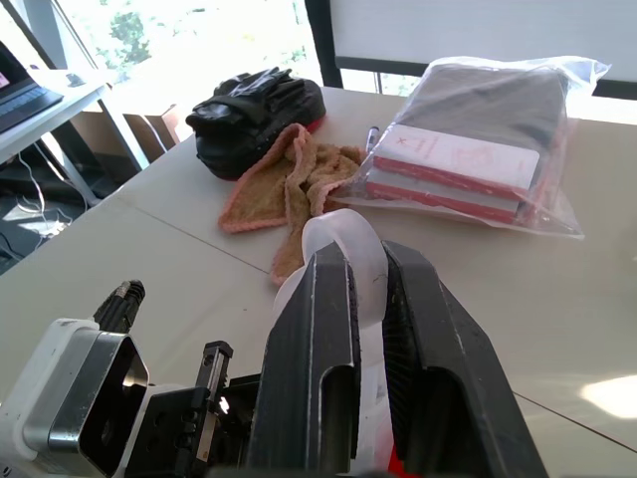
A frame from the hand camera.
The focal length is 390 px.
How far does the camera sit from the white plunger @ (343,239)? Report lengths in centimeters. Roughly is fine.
9 cm
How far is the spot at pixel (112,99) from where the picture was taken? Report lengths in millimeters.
1294 mm
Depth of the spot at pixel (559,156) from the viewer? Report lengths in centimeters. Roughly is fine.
39 cm
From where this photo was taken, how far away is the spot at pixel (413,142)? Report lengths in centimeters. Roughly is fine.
43 cm
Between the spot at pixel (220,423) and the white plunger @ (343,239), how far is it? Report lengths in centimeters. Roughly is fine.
12 cm
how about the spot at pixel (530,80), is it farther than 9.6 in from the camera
Yes
